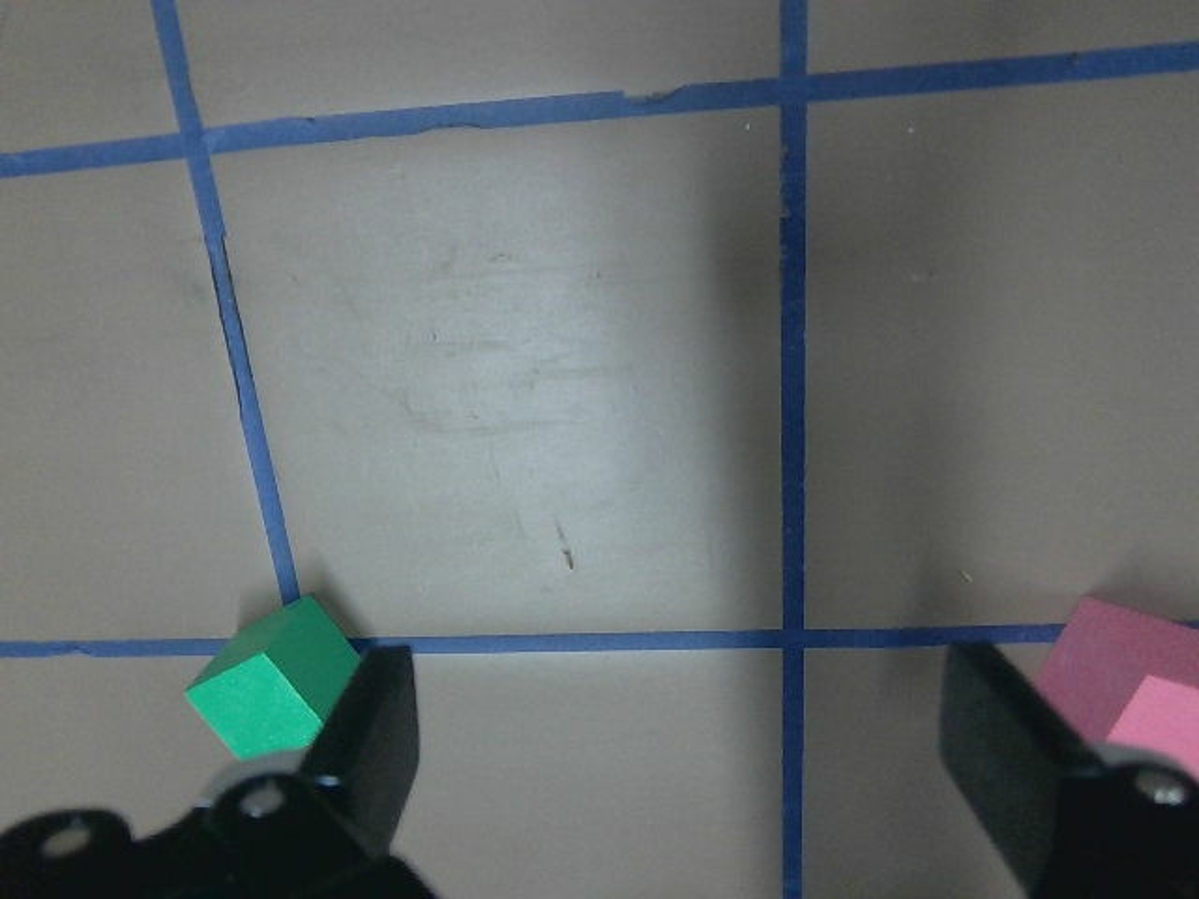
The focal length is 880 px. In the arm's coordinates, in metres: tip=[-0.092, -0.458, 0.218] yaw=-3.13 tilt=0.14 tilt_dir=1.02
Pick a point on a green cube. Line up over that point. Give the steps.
Green cube: pixel (268, 692)
Where the gripper would land: (691, 370)
Offset right in the image ≈ -0.182 m
Offset up in the image ≈ -0.131 m
Image right, in the arm's axes = (cos(yaw), sin(yaw)) = (cos(-3.13), sin(-3.13)) = (-1.000, -0.012)
Image up, in the arm's axes = (-sin(yaw), cos(yaw)) = (0.012, -1.000)
Move = offset right × image right + offset up × image up = -0.182 × (-1.000, -0.012) + (-0.131) × (0.012, -1.000) = (0.180, 0.133) m
Target = tip + move = (-0.092, -0.458) + (0.180, 0.133) = (0.088, -0.325) m
Length of the move = √(0.180² + 0.133²) = 0.224 m
Already lined up (within 0.02 m)? 0.224 ≥ 0.02, so no
